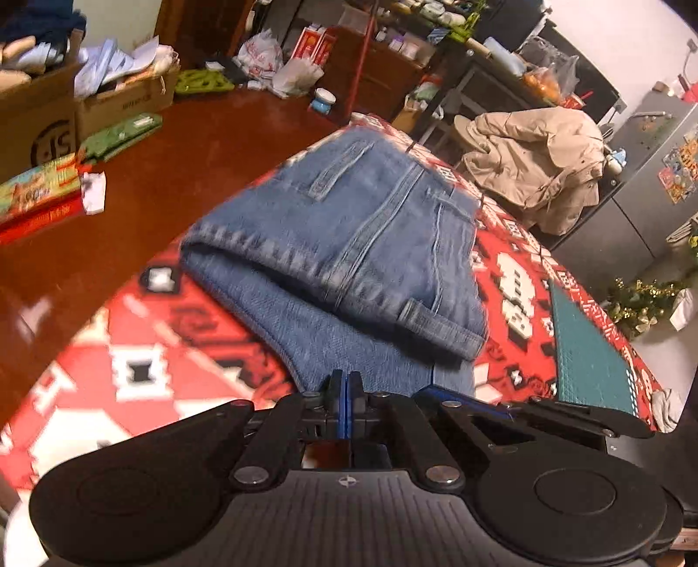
Q1. Depth to the spot at pixel 151,65, please.
A1. 74.6cm, roughly.

Q2. From where this photo was taken, how far away is the spot at pixel 198,428?
A2. The camera is 7.4cm from the spot at pixel 198,428.

Q3. Under 42cm from the camera, the spot at pixel 402,349? True or false?
A3. True

Q4. What depth does the camera see the spot at pixel 457,76 at?
A4. 116.3cm or so.

Q5. Q: distance between the spot at pixel 402,349 and the spot at pixel 601,237?
A5. Looks like 165.4cm.

